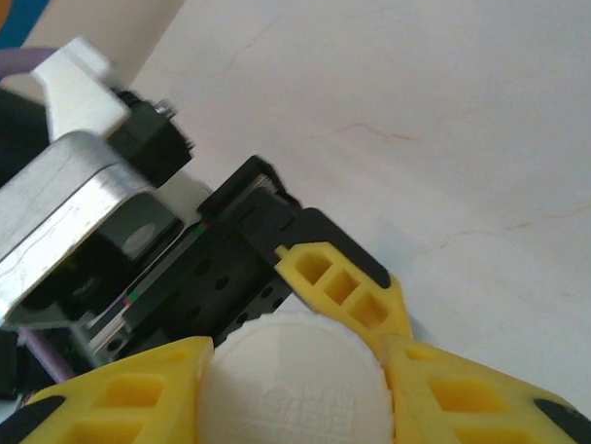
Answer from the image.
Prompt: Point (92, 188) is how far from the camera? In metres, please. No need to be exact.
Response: Approx. 0.08 meters

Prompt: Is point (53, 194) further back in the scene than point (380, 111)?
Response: No

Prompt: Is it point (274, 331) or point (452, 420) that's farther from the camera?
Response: Point (274, 331)

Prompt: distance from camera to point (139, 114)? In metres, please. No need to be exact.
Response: Approx. 0.10 meters

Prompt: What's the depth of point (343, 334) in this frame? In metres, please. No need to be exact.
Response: Approx. 0.08 meters

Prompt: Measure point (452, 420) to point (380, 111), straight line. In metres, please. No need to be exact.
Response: Approx. 0.37 meters

